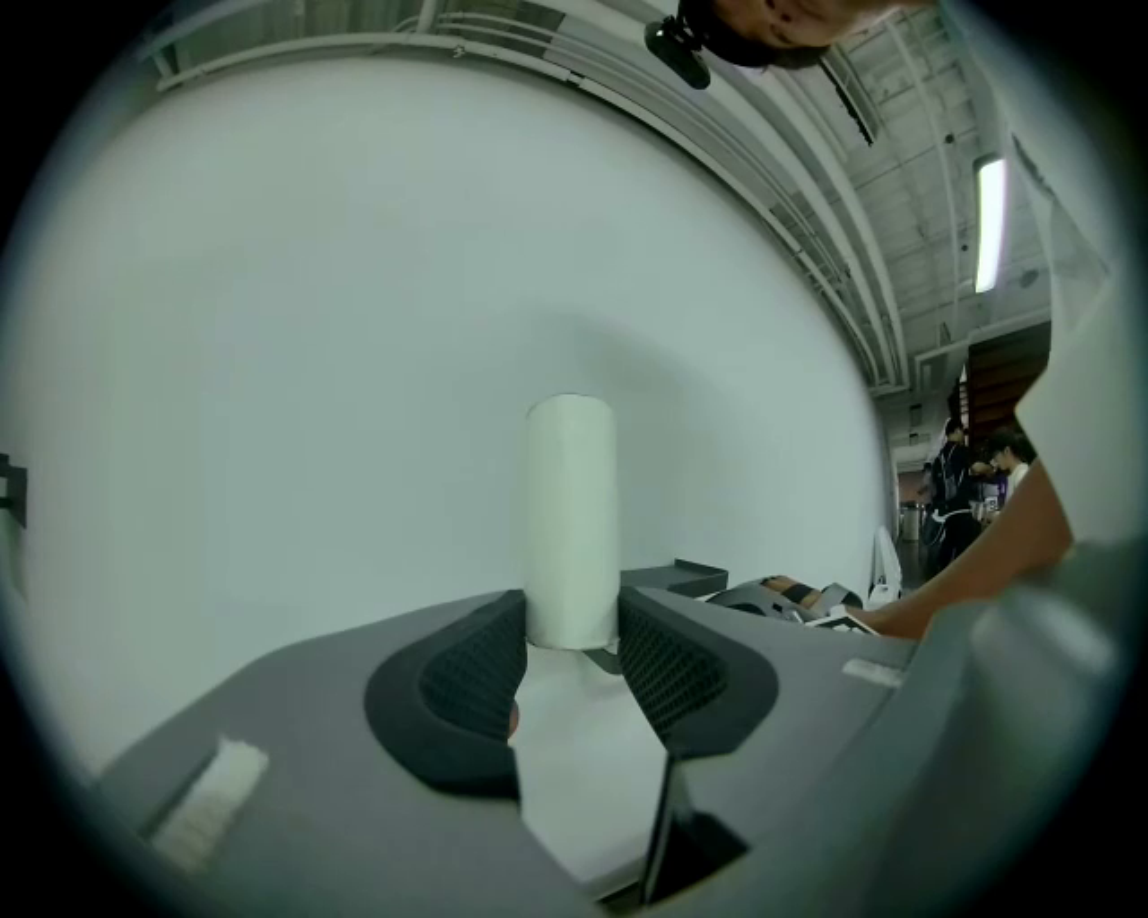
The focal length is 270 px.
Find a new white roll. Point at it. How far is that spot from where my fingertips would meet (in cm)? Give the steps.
Where the fingertips would meet: pixel (592, 580), depth ≈ 11.0 cm
New white roll: pixel (571, 431), depth ≈ 10.8 cm
Ahead = object depth − fingertip depth = 10.8 − 11.0 = -0.2 cm
Right of the fingertips ≈ -0.9 cm
Down from the fingertips ≈ -6.4 cm
Distance = √(ahead² + right² + down²) = √((-0.2)² + (-0.9)² + (-6.4)²) = 6.5 cm
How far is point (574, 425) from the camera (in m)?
0.109
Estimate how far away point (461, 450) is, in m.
0.253
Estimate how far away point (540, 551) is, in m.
0.102
